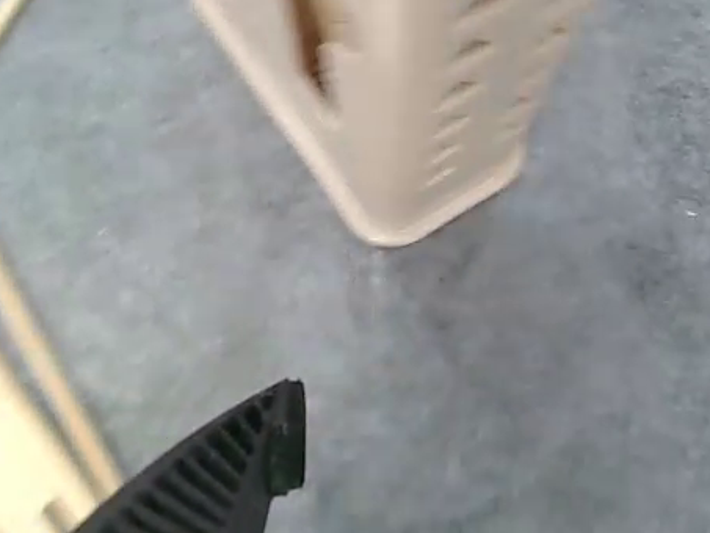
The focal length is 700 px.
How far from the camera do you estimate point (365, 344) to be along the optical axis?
9.99 inches

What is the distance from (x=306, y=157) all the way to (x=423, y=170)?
6.7cm

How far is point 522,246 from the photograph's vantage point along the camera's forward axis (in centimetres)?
26.4

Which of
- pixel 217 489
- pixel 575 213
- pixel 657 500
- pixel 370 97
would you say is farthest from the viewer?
pixel 575 213

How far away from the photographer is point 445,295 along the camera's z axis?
0.850 feet

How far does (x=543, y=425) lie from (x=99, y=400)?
0.156m

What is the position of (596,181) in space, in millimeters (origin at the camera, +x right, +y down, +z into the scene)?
(93, -33, 272)

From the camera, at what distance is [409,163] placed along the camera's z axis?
0.684ft

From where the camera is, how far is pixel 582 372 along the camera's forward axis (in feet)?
0.823

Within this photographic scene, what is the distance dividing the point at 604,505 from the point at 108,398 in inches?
6.89

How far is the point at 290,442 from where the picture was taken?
0.391 ft

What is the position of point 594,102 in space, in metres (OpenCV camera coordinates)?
(0.095, -0.065, 0.282)

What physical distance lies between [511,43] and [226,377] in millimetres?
147

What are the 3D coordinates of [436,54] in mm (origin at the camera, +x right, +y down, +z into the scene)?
(18, -48, 161)

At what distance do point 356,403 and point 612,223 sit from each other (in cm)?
11.8

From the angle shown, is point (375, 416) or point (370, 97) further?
point (375, 416)

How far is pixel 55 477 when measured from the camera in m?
0.237

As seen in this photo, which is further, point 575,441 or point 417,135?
point 575,441

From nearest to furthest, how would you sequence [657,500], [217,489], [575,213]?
[217,489] < [657,500] < [575,213]

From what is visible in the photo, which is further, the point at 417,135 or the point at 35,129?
the point at 35,129

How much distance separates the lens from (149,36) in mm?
291

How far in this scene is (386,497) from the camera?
0.784 feet

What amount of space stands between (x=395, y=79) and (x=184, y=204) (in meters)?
0.129
